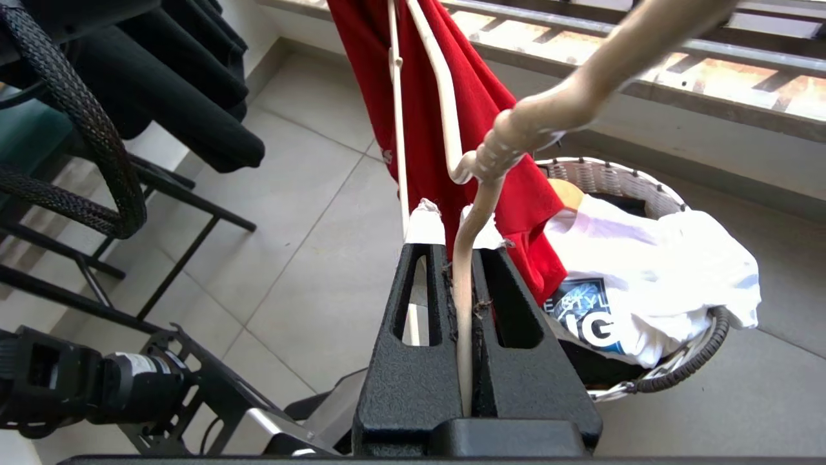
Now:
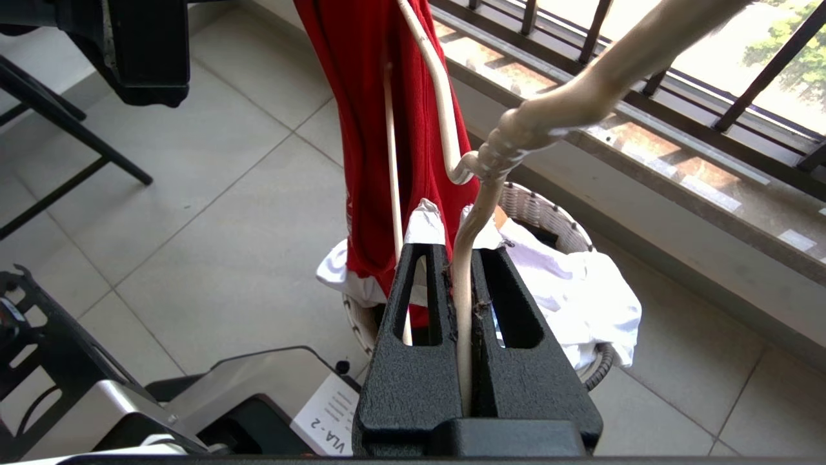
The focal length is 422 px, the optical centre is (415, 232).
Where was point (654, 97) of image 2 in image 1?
[731, 23]
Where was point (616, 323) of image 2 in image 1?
[732, 282]
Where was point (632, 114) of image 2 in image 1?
[709, 48]
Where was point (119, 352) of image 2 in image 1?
[259, 382]
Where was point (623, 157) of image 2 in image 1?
[706, 99]
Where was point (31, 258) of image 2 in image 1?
[179, 312]
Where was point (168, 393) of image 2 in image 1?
[304, 412]
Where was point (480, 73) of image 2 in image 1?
[528, 52]
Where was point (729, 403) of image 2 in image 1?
out of view
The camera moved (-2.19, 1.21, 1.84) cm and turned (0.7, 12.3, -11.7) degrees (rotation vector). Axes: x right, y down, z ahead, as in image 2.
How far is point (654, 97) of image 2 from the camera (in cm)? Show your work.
In image 1: (731, 23)
Lens distortion: small
Without the rotation = (731, 23) rotated by (-0.7, -12.3, 11.7) degrees = (636, 106)
Disparity in x = 636 - 654 = -18 px
Pixels from centre = 636 - 415 = 221 px
Depth = (focal length * move right - pixels from centre * move ahead) / disparity = (422 * (-2.19) - 221 * 1.84) / (-18) = (-924.18 - 406.64) / (-18) = -1330.82 / (-18) = 73.9 cm
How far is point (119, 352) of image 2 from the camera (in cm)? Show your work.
In image 1: (259, 382)
Lens distortion: small
Without the rotation = (259, 382) rotated by (-0.7, -12.3, 11.7) degrees = (112, 357)
Disparity in x = 112 - 119 = -7 px, too small to triangulate
Depth ~ 96.2 cm
